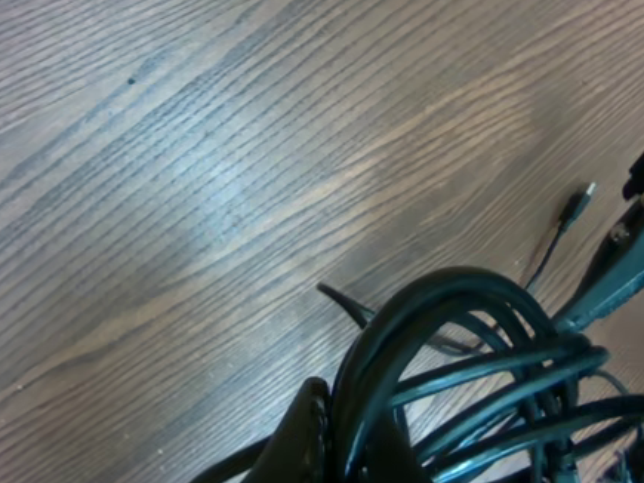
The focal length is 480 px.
The point at (302, 163) is how far from the camera? Give it in cm. Roughly is fine. Spell it out. thirty-three centimetres
The point at (239, 14) is how far from the camera? Give it in cm. Roughly is fine. Spell it out. thirty-one centimetres
The point at (398, 215) is how far from the camera? Give it in cm. Roughly is fine. Spell it out. thirty-five centimetres
The point at (95, 117) is how far from the camera? Give it in cm. Roughly is fine. Spell it out. twenty-nine centimetres
The point at (569, 209) is how far from the camera? Give it in cm. Roughly is fine. Spell it out. thirty-nine centimetres
The point at (221, 285) is how far from the camera? Give it in cm. Roughly is fine. Spell it out. thirty-one centimetres
